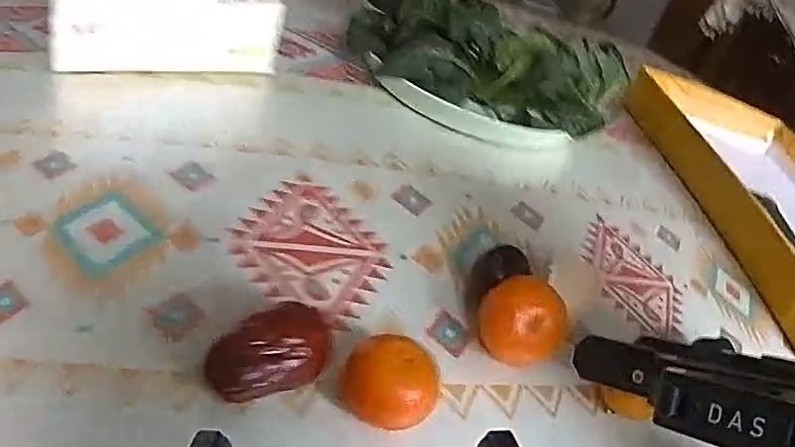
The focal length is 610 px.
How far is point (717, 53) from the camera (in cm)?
155.4
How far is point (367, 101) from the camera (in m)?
0.38
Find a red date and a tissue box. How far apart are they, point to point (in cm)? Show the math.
Red date: pixel (267, 363), depth ≈ 19.6 cm
Tissue box: pixel (170, 11), depth ≈ 31.4 cm
Difference across the image ≈ 20.0 cm
Depth difference = 31.4 − 19.6 = 11.8 cm
Distance = √(difference across the image² + depth difference²) = √(20.0² + 11.8²) = 23.2 cm
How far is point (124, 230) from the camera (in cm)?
25.2
